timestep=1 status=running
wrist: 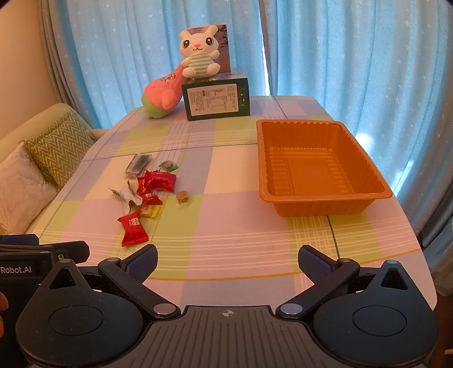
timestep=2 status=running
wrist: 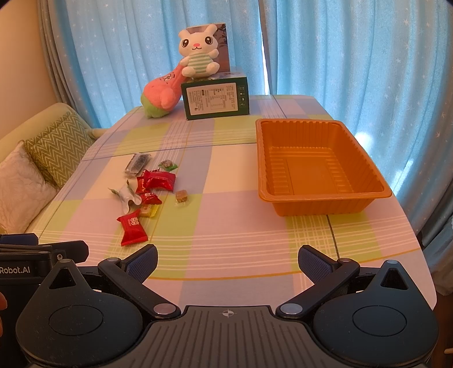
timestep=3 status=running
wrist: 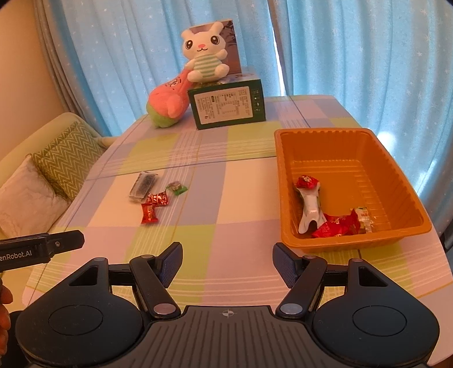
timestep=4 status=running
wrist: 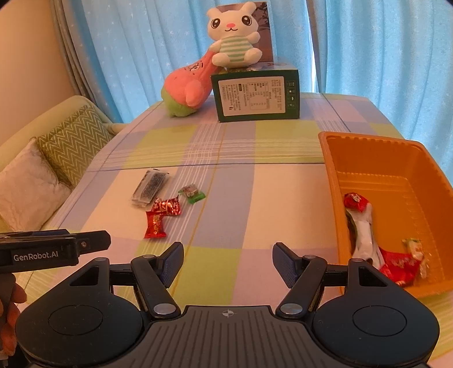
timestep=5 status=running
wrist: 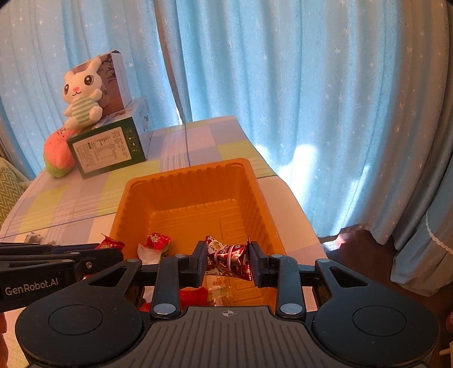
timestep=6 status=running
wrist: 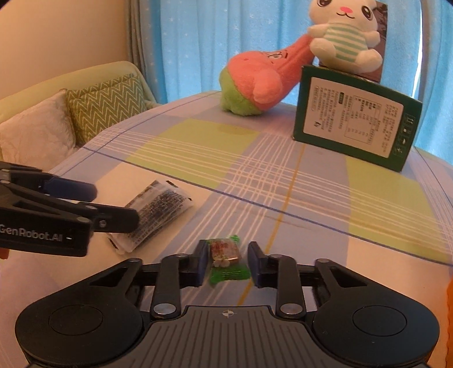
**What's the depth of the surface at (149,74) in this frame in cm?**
116.7

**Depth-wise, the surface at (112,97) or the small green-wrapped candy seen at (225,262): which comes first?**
small green-wrapped candy seen at (225,262)

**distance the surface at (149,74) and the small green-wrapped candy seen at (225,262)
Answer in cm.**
135.4

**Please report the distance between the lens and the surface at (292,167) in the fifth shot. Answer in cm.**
89.2

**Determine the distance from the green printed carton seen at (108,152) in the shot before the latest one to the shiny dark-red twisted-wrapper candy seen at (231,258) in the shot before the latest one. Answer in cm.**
49.8

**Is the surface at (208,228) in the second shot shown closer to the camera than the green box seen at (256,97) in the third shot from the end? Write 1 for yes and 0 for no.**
1

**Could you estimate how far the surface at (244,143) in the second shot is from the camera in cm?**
52.9

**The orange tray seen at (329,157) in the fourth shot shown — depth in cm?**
27.0

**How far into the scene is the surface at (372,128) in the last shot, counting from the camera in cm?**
26.8

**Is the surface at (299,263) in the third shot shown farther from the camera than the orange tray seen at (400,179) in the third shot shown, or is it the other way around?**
orange tray seen at (400,179) in the third shot shown

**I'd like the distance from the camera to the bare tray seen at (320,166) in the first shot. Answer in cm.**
44.1

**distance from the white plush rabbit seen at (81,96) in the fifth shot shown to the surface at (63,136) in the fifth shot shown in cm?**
18.5

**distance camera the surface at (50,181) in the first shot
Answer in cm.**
98.6

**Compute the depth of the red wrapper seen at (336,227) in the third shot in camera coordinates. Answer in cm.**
24.3

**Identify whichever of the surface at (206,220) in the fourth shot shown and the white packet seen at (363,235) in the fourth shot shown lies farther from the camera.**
surface at (206,220) in the fourth shot shown

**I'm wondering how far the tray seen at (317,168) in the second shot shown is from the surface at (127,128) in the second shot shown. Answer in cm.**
62.8

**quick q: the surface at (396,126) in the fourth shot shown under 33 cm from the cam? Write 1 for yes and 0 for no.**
0

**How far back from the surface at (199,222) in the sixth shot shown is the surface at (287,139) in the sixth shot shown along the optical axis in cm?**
14.7

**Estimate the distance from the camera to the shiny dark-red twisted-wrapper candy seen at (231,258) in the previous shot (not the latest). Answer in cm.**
12.7

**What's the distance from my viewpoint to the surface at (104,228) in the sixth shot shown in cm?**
12.3

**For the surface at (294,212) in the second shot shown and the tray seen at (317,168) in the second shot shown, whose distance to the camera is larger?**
tray seen at (317,168) in the second shot shown

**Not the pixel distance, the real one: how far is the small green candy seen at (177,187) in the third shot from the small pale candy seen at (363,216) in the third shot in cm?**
33.9

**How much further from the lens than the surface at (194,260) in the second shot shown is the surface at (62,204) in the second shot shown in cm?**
12.8

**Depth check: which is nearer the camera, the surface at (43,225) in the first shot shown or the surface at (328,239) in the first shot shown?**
surface at (328,239) in the first shot shown

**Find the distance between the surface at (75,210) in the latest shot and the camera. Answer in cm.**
9.5

